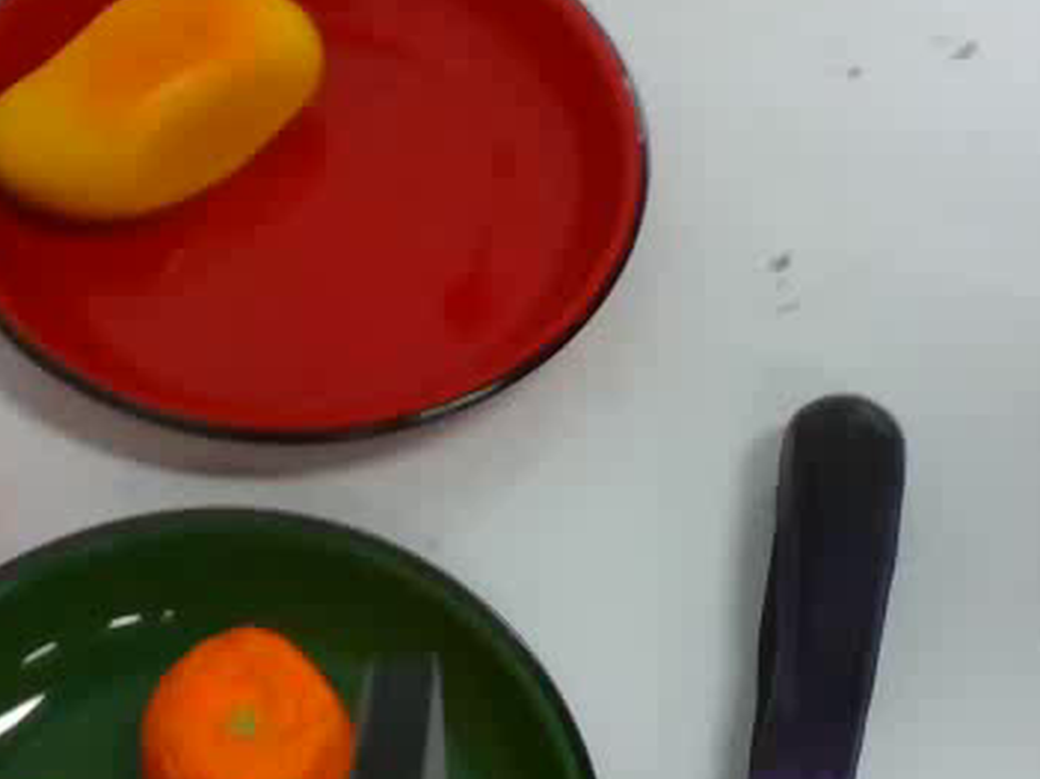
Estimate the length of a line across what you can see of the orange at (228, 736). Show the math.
True size: about 5.6 cm
Endpoints: (143, 776), (331, 688)
Apparent size = sqrt((331 - 143)^2 + (776 - 688)^2) = 208 px
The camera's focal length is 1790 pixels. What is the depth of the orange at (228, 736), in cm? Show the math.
Distance = focal length * true size / apparent size = 1790 * 5.6 / 208 = 48.2 cm
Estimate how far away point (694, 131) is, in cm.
67.4
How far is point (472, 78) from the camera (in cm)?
66.4
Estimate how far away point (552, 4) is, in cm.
65.7
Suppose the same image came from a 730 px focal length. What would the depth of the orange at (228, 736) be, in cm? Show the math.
Distance = focal length * true size / apparent size = 730 * 5.6 / 208 = 19.7 cm
